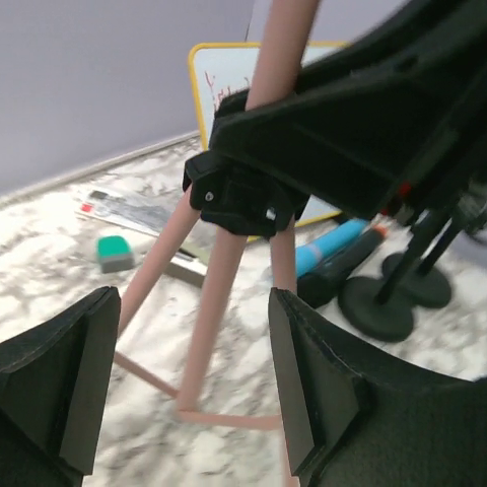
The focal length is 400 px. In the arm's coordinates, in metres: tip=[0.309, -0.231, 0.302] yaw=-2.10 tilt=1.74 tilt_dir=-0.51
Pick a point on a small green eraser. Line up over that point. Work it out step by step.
Small green eraser: pixel (114, 251)
Going straight down, the gripper lands: below the picture
Offset right in the picture ≈ -0.088 m
Offset up in the picture ≈ 0.303 m
Picture right, in the arm's axes = (cos(yaw), sin(yaw)) = (cos(-2.10), sin(-2.10)) = (-0.505, -0.863)
Picture up, in the arm's axes = (-sin(yaw), cos(yaw)) = (0.863, -0.505)
Move = offset right × picture right + offset up × picture up = -0.088 × (-0.505, -0.863) + 0.303 × (0.863, -0.505) = (0.306, -0.077) m
Goal = tip + move = (0.309, -0.231) + (0.306, -0.077) = (0.615, -0.308) m
Distance to move = √(0.306² + (-0.077)²) = 0.316 m
Lined up to begin with (within 0.02 m)? 0.316 ≥ 0.02, so no
